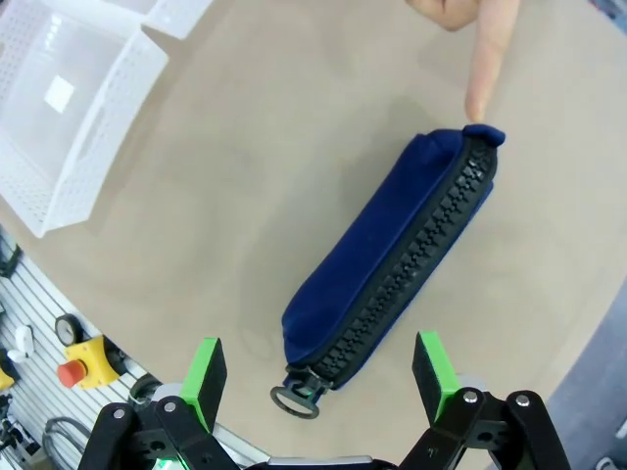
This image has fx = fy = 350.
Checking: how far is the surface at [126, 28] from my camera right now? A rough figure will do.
26cm
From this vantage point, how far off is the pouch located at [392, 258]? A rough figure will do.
20cm
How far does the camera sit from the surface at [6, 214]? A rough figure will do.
36cm
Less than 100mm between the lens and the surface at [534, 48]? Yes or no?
No
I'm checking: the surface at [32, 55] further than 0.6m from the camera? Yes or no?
No
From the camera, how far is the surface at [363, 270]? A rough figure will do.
23cm
